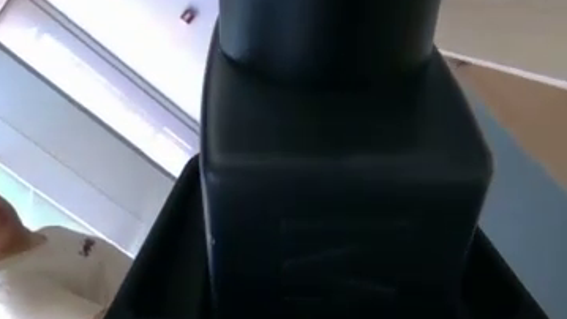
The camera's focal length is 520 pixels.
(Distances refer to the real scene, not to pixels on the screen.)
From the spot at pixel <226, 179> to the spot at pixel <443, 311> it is 39 millimetres.
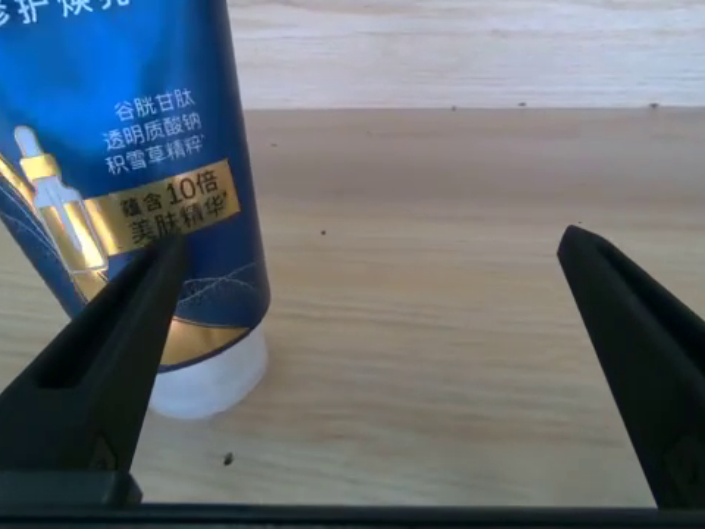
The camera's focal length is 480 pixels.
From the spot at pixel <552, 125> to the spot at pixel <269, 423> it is 267 millimetres.
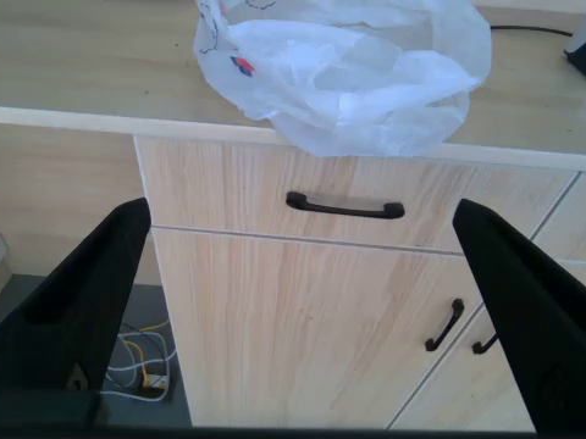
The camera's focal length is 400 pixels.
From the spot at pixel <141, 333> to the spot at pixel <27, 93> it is 905 millimetres.
